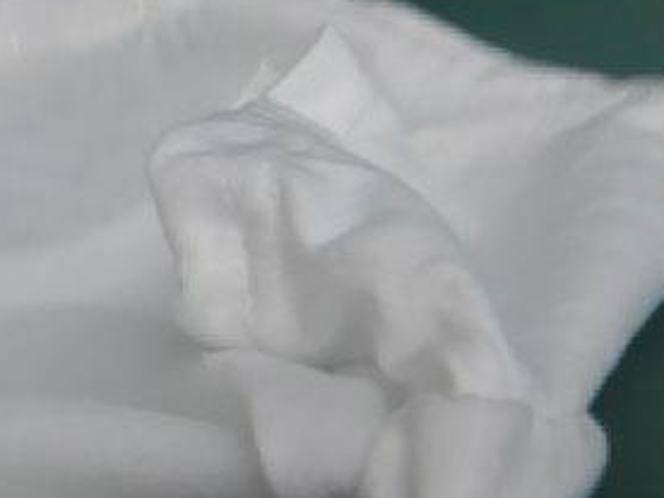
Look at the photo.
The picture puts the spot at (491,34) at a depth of thirteen inches.
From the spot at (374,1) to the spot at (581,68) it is two inches.
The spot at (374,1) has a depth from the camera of thirteen inches.
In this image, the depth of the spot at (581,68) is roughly thirteen inches.
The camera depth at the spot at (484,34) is thirteen inches.
